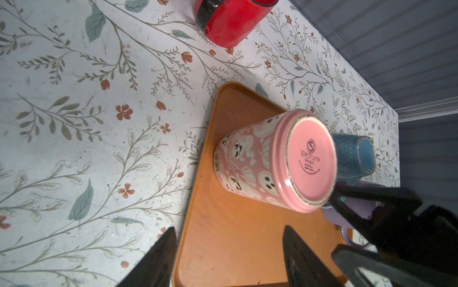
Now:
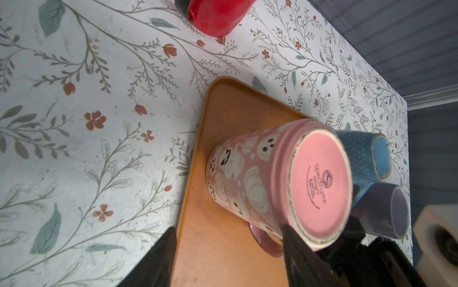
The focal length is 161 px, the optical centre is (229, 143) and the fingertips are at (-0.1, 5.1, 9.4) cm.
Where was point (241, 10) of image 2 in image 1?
[248, 26]
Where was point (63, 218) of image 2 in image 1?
[94, 191]
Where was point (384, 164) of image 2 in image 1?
[368, 161]
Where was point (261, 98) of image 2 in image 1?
[263, 102]
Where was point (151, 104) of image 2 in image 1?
[169, 101]
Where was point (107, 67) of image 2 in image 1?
[136, 68]
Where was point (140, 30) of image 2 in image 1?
[163, 39]
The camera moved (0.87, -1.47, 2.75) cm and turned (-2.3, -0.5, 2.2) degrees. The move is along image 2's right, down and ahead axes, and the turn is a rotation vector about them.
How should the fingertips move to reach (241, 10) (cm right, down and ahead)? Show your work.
Same point in image 1: (248, 26)
Lens distortion: small
Corrected for the turn = (248, 26) rotated by (2.3, 0.5, -2.2) degrees = (245, 15)
Parallax in y = 15 - 10 = 5 px, too small to triangulate
Estimated depth ~ 17.6 cm
Right of the camera ~ 1.3 cm
Down from the camera ~ -13.6 cm
Offset = (right, down, depth) - fingertips = (1.3, -13.6, 17.6) - (-0.1, 5.1, 9.4) = (1.4, -18.7, 8.2) cm
Between the fingers? no
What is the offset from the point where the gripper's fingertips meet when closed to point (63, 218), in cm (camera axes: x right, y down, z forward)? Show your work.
Same point in image 1: (94, 191)
Lens distortion: small
Corrected for the turn = (94, 191) rotated by (2.3, 0.5, -2.2) degrees = (100, 189)
Parallax in x = 100 - 63 = 37 px
Pixels from centre = 100 - 229 = -129 px
Depth = (focal length * move right - pixels from centre * move ahead) / parallax = (161 * 0.87 - (-129) * 2.75) / 37 = (140.07 - (-354.75)) / 37 = 494.82 / 37 = 13.4 cm
Right of the camera ~ -13.9 cm
Down from the camera ~ 5.8 cm
Offset = (right, down, depth) - fingertips = (-13.9, 5.8, 13.4) - (-0.1, 5.1, 9.4) = (-13.8, 0.7, 4.0) cm
Between the fingers? no
